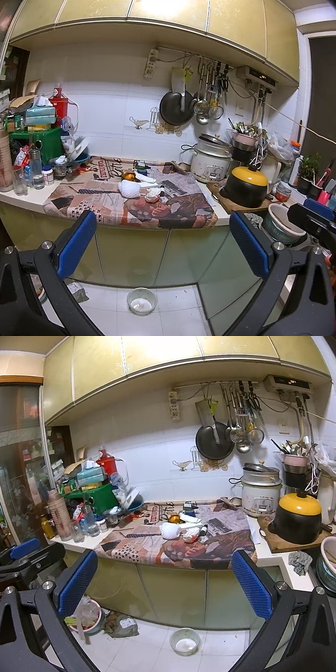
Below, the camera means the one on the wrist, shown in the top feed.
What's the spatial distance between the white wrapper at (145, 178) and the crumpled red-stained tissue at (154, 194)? It's about 18.5 centimeters.
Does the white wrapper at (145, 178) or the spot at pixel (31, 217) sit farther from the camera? That's the white wrapper at (145, 178).
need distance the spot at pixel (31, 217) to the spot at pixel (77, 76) They're about 87.2 centimeters apart.
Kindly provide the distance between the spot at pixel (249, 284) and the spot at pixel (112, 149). It's about 112.3 centimeters.
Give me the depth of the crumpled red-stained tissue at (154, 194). Estimated at 67.9 centimeters.
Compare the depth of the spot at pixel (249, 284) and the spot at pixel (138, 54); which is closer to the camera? The spot at pixel (249, 284), I think.
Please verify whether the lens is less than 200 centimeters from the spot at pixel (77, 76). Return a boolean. true
